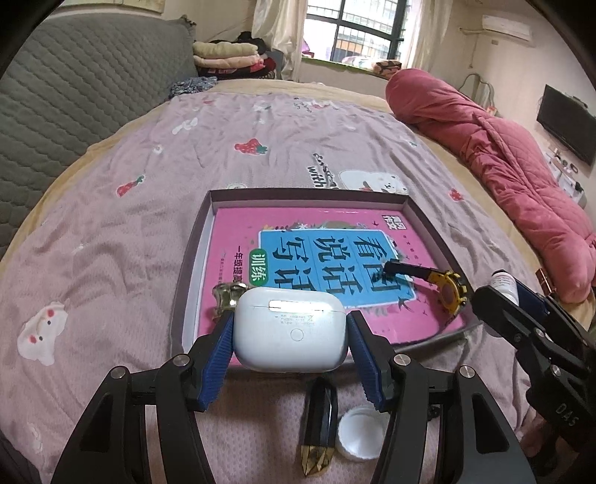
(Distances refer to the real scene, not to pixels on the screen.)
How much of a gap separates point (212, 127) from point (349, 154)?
355 millimetres

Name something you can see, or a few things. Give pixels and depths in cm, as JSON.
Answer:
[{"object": "bed", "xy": [112, 242], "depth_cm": 22.3}, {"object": "brass knob", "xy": [225, 298], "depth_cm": 17.2}, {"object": "white cap", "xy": [360, 434], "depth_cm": 14.5}, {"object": "shallow tray", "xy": [188, 261], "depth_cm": 21.0}, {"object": "white earbud case", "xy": [289, 330], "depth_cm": 10.3}, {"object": "pink workbook", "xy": [317, 276], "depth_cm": 24.0}]

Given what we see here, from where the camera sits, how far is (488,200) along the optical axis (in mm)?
509

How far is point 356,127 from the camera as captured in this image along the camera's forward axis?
0.59 m

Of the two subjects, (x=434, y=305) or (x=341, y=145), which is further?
(x=341, y=145)

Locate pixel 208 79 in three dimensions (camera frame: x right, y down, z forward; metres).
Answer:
(-0.550, -1.126, 1.077)

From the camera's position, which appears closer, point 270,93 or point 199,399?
point 199,399

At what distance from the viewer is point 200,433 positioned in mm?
128

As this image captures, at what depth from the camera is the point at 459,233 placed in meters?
0.33

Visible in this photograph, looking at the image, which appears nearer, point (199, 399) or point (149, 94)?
point (199, 399)

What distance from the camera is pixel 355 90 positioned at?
7.454 ft

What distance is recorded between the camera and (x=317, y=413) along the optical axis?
0.487 ft

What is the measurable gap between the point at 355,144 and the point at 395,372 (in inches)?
22.55

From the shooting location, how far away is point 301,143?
484 millimetres

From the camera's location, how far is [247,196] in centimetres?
30.0

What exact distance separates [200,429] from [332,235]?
25.4 cm

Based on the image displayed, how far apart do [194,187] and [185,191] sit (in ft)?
0.06

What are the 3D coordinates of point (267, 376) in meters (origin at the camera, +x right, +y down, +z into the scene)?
(-0.022, 0.097, 0.164)
